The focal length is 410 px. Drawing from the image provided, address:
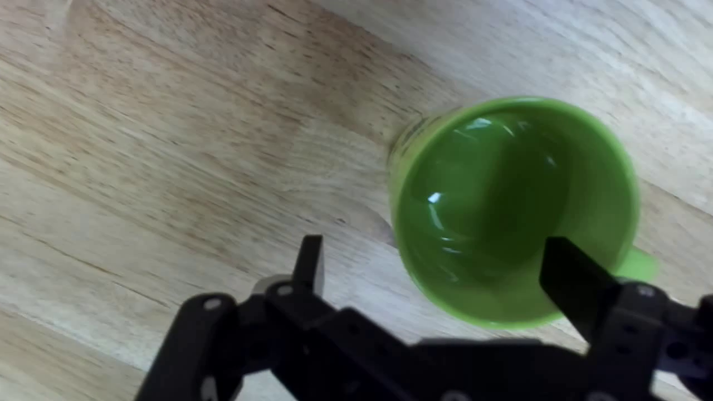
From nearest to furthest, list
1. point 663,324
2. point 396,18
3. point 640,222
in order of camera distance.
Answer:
point 663,324
point 396,18
point 640,222

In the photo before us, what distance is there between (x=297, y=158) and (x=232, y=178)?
0.134 ft

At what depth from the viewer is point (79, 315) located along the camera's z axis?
10.48 inches

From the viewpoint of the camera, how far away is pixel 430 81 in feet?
0.741

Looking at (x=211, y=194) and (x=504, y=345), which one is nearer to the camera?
(x=504, y=345)

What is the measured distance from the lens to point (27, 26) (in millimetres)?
226

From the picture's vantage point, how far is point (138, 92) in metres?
0.232

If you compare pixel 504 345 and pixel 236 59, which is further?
pixel 236 59

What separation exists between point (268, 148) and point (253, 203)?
0.034m

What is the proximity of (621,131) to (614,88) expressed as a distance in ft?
0.080

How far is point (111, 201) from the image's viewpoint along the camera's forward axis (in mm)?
248

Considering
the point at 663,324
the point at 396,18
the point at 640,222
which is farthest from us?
the point at 640,222

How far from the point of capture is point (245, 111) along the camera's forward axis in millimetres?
233

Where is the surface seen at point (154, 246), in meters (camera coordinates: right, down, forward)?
(-0.126, 0.027, 0.253)

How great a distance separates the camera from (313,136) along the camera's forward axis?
235 mm

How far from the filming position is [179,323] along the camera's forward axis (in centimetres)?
10.0

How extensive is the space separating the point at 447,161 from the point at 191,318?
160 mm

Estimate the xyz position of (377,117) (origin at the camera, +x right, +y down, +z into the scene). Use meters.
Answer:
(0.011, -0.048, 0.231)

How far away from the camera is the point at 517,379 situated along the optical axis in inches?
3.36

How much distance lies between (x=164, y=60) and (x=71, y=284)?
155mm

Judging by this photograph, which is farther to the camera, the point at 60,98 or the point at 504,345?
the point at 60,98

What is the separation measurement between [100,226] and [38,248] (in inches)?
1.74

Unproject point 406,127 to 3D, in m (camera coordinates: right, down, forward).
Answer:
(0.027, -0.043, 0.232)
